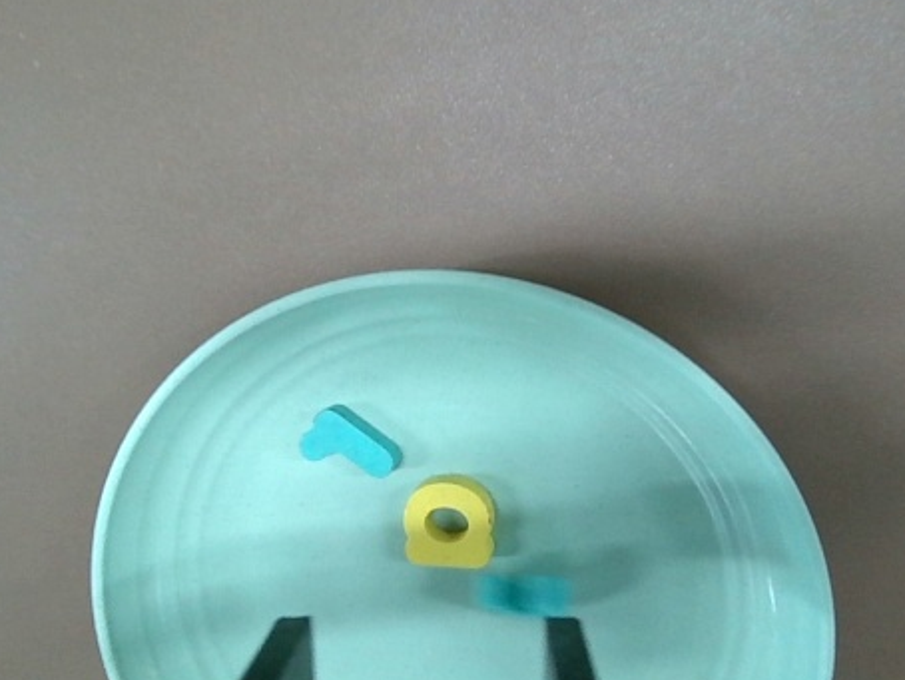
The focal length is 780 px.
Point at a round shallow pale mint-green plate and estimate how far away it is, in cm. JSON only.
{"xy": [638, 487], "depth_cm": 20.3}
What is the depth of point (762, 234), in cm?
19.1
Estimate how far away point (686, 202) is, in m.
0.192
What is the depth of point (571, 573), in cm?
21.3
